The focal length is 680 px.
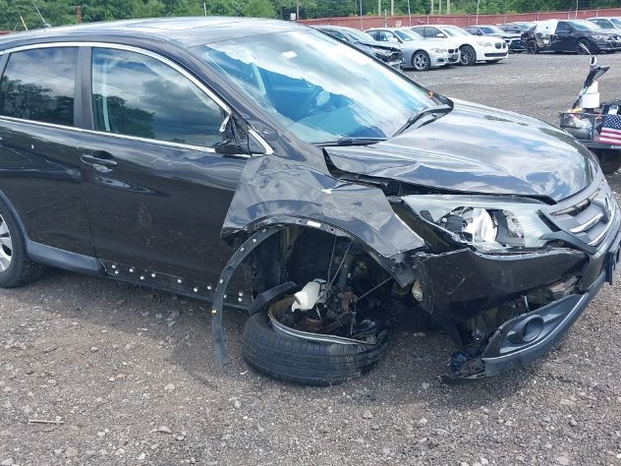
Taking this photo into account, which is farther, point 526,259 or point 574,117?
point 574,117

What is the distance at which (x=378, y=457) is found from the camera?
119 inches

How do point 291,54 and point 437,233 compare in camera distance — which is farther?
point 291,54

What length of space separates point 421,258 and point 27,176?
9.10 feet

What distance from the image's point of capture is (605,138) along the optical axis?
7099 mm

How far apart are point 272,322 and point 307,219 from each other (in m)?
0.70

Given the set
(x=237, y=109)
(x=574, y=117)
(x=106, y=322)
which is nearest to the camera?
(x=237, y=109)

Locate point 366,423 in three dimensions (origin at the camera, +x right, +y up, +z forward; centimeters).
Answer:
(27, -90, 325)

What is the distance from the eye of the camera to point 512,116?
174 inches

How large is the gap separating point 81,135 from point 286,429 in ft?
7.24

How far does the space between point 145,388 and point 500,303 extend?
190cm

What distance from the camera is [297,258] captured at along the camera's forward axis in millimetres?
3696

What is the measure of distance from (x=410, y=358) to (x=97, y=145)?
2.21 metres

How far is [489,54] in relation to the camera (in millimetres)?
24189

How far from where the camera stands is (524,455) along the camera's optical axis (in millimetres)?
2972

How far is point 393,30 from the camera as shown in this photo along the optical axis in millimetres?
24458

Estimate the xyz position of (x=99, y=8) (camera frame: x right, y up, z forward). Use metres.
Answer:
(-20.74, 22.10, 66.33)

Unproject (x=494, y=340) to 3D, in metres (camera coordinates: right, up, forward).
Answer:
(0.84, -0.49, 3.13)

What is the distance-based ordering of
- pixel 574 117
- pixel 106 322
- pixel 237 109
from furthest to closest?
pixel 574 117
pixel 106 322
pixel 237 109

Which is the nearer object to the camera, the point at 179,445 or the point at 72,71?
the point at 179,445

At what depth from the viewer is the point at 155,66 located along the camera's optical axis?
3.91 metres

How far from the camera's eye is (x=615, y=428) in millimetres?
3100

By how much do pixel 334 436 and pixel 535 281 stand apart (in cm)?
116
